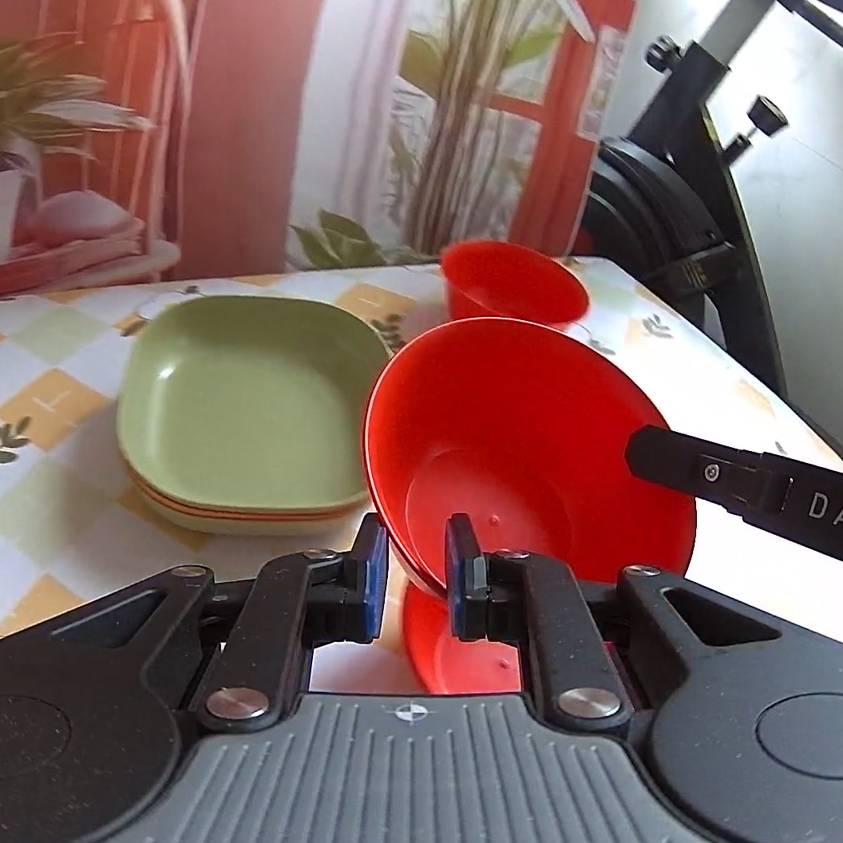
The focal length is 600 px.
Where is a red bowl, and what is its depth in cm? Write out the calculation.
Position in the image: (492, 279)
Endpoints: (444, 277), (585, 290)
Size in pixels = sqrt((585 - 444)**2 + (290 - 277)**2) = 142 px
True size ~ 11.3 cm
Distance = focal length * true size / size in pixels = 600 * 11.3 / 142 = 47.7 cm
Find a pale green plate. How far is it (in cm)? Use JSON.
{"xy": [244, 395], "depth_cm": 35.1}
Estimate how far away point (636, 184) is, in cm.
77.6
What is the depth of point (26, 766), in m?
0.042
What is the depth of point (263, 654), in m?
0.069
